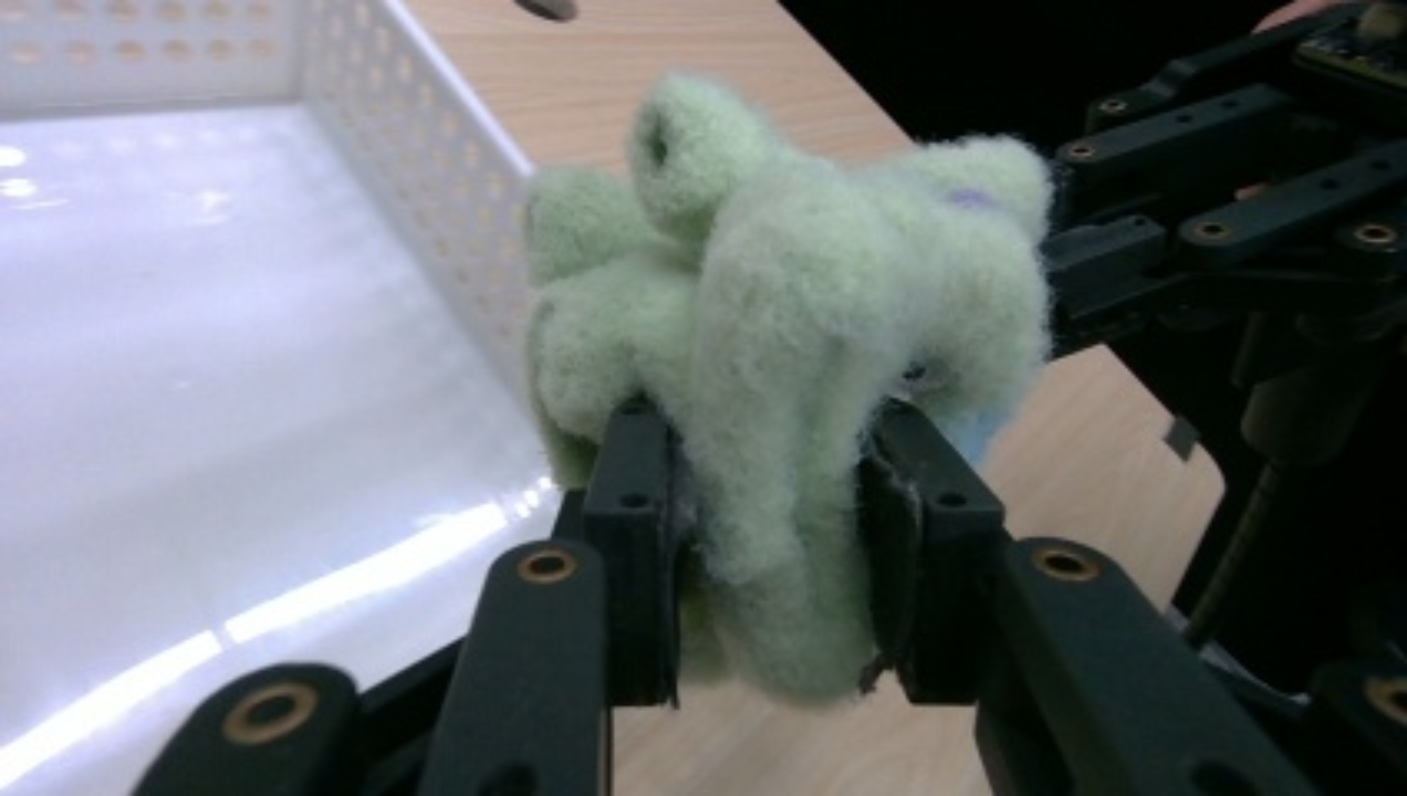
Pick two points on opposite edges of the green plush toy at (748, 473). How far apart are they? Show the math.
Real size ≈ 6.6 cm
Opposite edges: (710, 668), (812, 158)
Size in pixels = √((812 − 710)² + (668 − 158)²) = 520 px
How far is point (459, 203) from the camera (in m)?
0.26
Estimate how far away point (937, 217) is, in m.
0.09
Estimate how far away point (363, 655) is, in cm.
20.8
